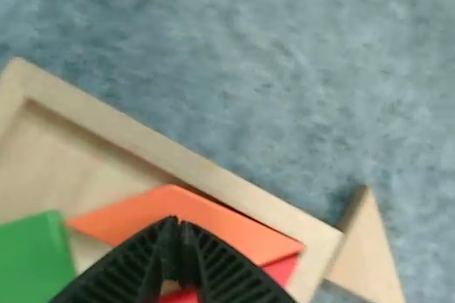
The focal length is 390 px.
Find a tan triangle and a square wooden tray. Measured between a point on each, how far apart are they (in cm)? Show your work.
Tan triangle: pixel (363, 269), depth ≈ 12.9 cm
Square wooden tray: pixel (43, 146), depth ≈ 12.8 cm
Difference in the image plane ≈ 11.2 cm
Depth difference = 12.9 − 12.8 = 0.1 cm
Total distance = √(difference in the image plane² + depth difference²) = √(11.2² + 0.1²) = 11.2 cm
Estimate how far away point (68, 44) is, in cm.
13.2
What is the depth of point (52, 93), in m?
0.123
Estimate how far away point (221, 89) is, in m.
0.136
